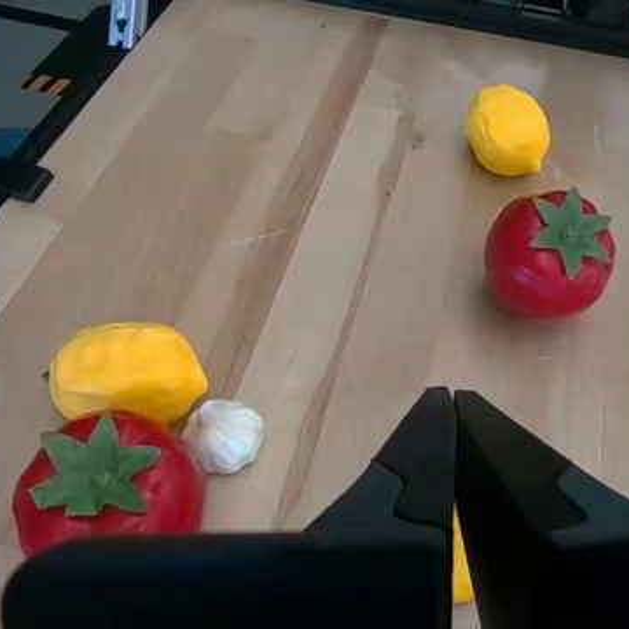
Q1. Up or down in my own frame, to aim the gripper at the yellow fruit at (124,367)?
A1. Go down.

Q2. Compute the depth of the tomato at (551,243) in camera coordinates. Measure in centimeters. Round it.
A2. The depth is 28 centimeters.

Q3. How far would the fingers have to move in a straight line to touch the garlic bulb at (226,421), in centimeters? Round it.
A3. Something like 18 centimeters.

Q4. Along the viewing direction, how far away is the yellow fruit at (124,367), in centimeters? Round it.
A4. I'd say 25 centimeters.

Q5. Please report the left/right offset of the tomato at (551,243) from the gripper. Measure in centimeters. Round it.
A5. 6 centimeters to the right or so.

